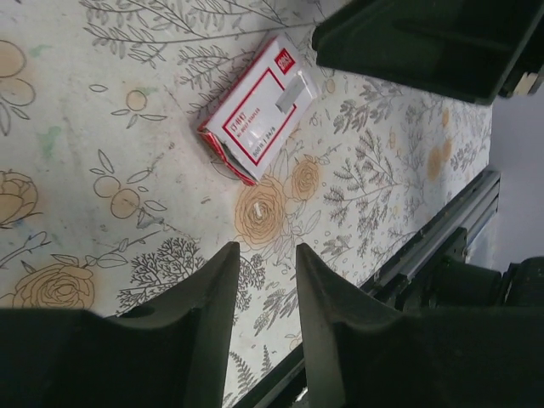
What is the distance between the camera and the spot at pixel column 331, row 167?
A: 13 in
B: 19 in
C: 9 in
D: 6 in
C
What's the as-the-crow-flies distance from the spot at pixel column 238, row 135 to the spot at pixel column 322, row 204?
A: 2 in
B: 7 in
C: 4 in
C
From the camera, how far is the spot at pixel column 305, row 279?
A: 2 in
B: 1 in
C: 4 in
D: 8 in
C
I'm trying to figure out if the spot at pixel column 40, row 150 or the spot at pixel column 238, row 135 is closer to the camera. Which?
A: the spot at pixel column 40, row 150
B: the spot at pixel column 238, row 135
A
